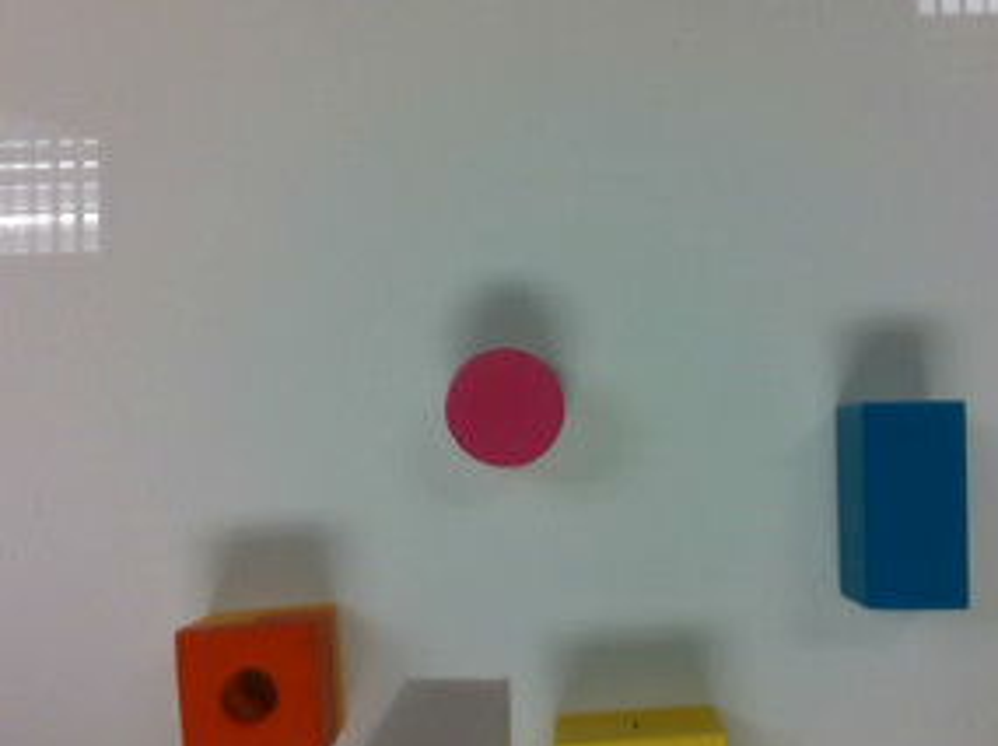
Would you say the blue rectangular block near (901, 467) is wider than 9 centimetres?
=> nope
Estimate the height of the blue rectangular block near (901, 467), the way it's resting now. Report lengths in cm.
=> 3 centimetres
